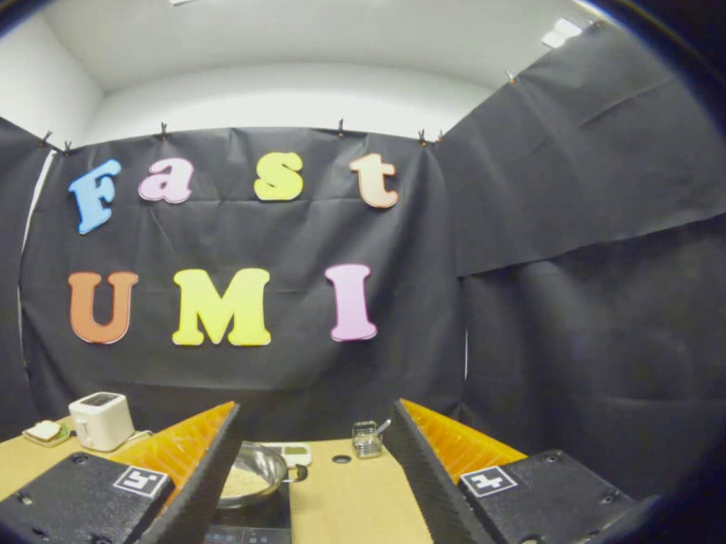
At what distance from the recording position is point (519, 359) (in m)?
0.80

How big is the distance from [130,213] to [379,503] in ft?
4.54

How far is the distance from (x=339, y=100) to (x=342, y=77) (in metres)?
0.34

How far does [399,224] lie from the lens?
117.0cm

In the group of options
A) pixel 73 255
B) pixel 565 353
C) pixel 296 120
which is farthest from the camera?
pixel 296 120

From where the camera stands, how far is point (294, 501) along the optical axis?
1.476 ft

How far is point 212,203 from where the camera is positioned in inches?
42.00

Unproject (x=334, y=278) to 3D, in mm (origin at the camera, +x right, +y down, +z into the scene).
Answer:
(-104, 25, 1085)

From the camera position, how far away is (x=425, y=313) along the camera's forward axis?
1.11 m

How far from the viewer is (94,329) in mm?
764

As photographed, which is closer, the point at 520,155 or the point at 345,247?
the point at 520,155

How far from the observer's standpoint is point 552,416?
0.62 m

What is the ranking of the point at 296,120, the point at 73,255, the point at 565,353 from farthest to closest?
the point at 296,120 → the point at 73,255 → the point at 565,353

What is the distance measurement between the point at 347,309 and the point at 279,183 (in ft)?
2.13

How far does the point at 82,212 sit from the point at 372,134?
1411mm

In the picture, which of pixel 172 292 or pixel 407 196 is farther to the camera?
pixel 407 196

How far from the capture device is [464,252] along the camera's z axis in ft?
3.68

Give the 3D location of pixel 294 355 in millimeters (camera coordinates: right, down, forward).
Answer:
(-232, 330, 986)

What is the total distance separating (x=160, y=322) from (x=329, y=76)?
6.169ft

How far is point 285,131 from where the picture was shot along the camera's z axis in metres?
1.25

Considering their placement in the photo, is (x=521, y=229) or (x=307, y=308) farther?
(x=307, y=308)

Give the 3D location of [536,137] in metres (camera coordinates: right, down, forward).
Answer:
(0.559, -0.474, 0.728)

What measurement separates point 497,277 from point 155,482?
3.377 feet
